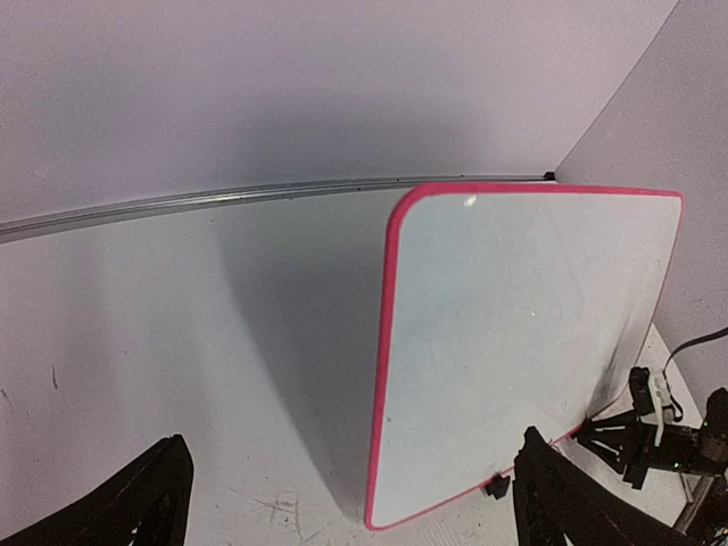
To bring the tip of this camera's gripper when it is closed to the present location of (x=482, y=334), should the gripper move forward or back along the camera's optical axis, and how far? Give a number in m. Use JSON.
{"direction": "forward", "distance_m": 0.128}

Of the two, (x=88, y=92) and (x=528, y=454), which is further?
(x=88, y=92)

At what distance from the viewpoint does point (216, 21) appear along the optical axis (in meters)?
0.319

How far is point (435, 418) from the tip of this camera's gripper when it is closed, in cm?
15.6

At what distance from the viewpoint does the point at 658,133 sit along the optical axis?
0.588 meters

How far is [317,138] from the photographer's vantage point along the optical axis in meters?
0.510

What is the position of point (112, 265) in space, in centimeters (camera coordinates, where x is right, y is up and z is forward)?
(-27.6, 0.1, 38.4)

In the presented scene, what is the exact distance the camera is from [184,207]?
466 mm

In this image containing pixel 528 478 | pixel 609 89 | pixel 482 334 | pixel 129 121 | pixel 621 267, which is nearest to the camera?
pixel 528 478

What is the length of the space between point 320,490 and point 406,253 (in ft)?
0.873

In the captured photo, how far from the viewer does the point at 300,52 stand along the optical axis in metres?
0.389

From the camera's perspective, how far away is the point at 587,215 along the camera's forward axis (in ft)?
0.757

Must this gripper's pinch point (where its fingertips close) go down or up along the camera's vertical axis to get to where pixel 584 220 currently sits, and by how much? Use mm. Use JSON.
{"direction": "up", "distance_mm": 83}

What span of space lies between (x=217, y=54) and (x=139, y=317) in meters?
0.291

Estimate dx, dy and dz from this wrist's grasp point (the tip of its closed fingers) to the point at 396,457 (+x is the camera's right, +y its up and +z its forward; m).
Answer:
(0.027, -0.075, 0.140)

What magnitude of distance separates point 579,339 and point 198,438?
0.355 metres

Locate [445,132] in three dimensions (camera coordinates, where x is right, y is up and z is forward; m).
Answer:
(0.147, 0.216, 0.591)

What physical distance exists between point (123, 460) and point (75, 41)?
40.1 cm

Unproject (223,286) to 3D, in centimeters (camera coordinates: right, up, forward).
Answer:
(-14.5, -2.2, 41.4)

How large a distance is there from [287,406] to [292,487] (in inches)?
3.17

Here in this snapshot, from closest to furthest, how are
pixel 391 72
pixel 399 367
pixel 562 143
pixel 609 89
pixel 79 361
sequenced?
pixel 399 367 < pixel 79 361 < pixel 391 72 < pixel 609 89 < pixel 562 143

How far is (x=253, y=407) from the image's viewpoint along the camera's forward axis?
0.349 m

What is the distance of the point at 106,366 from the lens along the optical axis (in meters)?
0.322

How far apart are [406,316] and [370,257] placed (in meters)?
0.314

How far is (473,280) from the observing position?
0.199m

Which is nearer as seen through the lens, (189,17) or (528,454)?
(528,454)

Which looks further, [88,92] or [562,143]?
[562,143]
